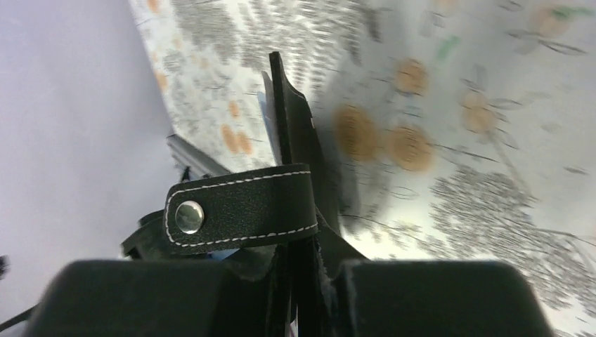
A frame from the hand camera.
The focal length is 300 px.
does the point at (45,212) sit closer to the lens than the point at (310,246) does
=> No.
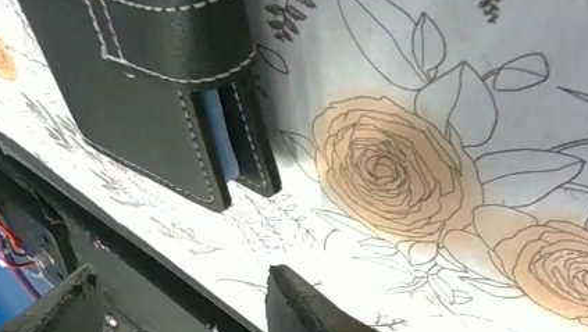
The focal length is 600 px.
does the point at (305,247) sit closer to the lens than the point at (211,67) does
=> No.
